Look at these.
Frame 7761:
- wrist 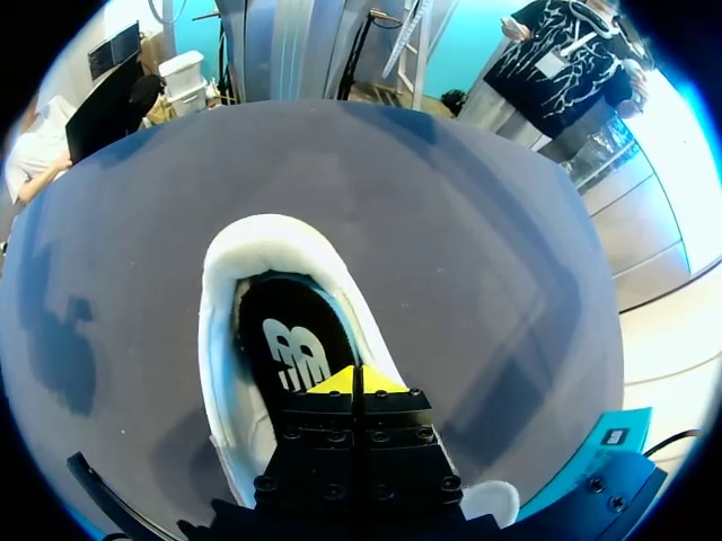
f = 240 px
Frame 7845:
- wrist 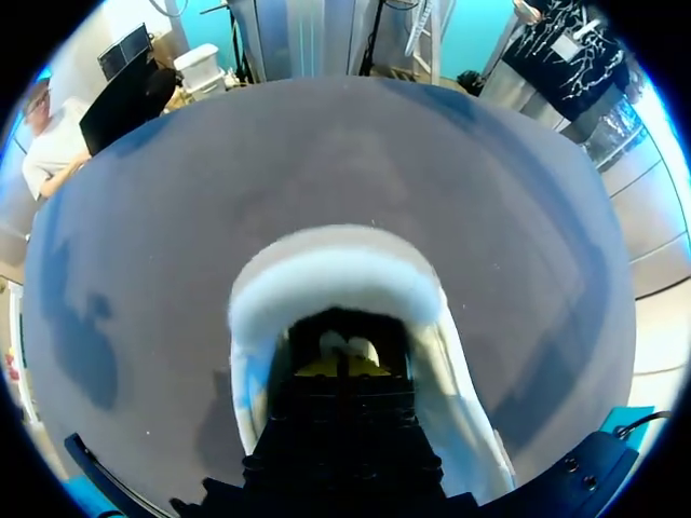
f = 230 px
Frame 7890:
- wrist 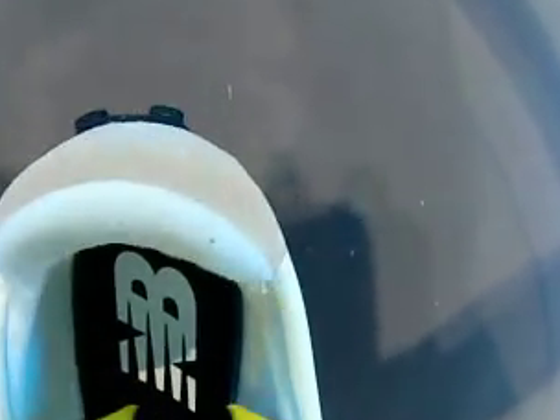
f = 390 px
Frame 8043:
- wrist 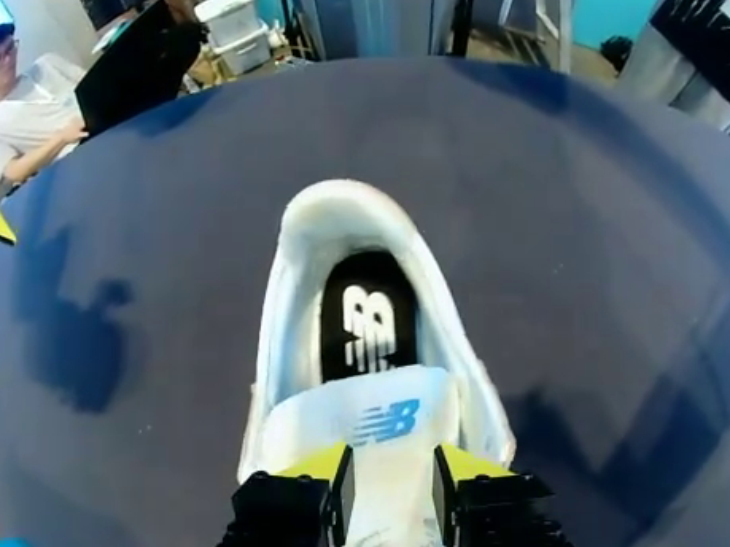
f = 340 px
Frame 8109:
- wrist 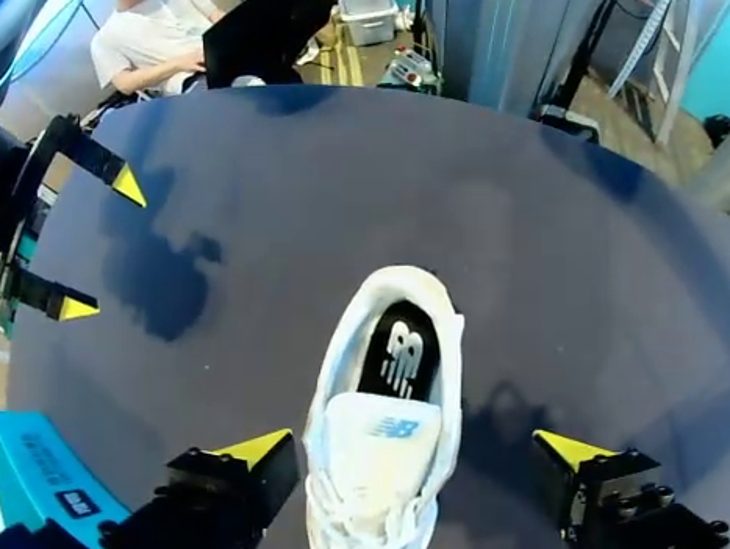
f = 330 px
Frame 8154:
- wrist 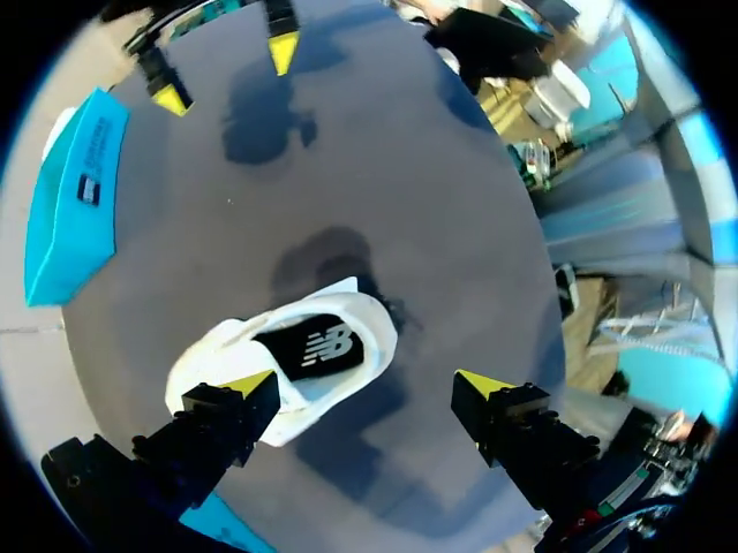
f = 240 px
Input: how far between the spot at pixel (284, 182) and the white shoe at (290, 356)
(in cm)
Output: Roughly 19.8 cm.
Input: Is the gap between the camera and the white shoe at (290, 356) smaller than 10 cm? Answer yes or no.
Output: No.
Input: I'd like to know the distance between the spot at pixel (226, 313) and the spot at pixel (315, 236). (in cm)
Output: Roughly 14.0 cm.
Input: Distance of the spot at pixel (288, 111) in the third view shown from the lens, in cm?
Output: Roughly 18.6 cm.
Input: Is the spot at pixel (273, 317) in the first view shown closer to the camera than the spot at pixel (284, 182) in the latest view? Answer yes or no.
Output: Yes.
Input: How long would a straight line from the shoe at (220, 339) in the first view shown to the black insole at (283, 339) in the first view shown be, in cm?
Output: Roughly 3.1 cm.
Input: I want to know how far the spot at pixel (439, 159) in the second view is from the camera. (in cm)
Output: Roughly 19.7 cm.
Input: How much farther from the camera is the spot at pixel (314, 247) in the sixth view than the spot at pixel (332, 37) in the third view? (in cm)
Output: 6.6 cm.
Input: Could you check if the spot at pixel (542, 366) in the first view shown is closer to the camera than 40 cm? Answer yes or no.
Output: Yes.
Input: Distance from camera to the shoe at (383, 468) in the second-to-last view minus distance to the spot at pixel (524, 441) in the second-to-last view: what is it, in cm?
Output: Roughly -7.0 cm.
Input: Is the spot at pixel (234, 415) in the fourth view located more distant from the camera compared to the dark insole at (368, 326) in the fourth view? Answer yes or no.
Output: Yes.
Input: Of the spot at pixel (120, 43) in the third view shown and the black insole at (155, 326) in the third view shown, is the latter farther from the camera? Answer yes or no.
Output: No.
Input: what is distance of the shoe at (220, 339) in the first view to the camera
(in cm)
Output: Roughly 8.4 cm.
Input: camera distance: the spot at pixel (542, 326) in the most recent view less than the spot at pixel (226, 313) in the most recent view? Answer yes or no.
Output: No.
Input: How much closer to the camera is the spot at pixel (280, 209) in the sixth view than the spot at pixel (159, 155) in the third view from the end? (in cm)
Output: 6.3 cm.
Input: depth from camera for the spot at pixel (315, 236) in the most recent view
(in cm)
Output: Roughly 26.5 cm.
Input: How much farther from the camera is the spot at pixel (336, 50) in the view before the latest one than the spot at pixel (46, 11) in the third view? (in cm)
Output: 151.4 cm.
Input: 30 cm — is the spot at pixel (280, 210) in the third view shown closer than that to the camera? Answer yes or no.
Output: Yes.
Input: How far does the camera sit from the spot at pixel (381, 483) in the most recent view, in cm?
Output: Roughly 26.5 cm.
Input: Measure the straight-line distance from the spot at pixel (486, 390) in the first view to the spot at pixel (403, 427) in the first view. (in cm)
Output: Roughly 17.9 cm.
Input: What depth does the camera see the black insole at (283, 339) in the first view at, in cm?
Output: Roughly 10.7 cm.
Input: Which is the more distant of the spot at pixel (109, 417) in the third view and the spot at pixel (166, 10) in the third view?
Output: The spot at pixel (166, 10) in the third view.
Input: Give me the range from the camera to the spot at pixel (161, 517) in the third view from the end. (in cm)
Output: Roughly 18.4 cm.
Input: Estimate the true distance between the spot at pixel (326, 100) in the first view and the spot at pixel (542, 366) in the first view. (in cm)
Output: Roughly 46.9 cm.
